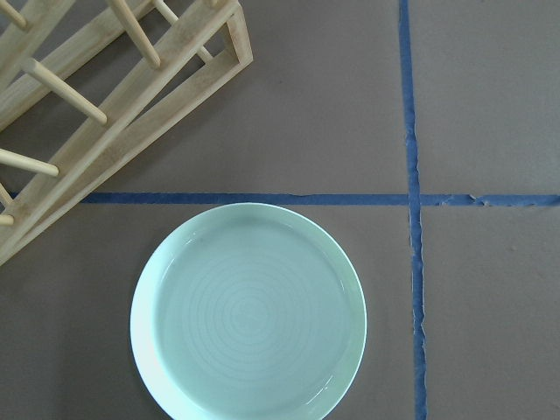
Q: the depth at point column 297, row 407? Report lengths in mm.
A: I'd say 326 millimetres.
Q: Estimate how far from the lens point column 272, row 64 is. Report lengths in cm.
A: Estimated at 37.2 centimetres.
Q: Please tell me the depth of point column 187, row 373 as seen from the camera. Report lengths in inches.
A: It's roughly 13.2 inches from the lens.
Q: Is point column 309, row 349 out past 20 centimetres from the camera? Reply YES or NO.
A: YES
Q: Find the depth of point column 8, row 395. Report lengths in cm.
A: It's 34.4 centimetres away.
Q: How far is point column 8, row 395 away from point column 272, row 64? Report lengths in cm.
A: Straight line: 37.0 centimetres.
